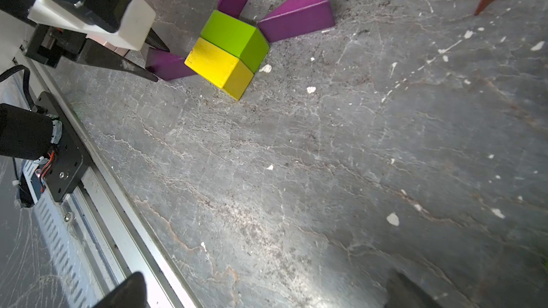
The yellow brick at <217, 65> within 40 centimetres of the fingers' ends? Write 1 for yes and 0 for no. 1
how far from the green brick at <239, 38> are the gripper tips right now
Report lengths in cm. 18.9 centimetres
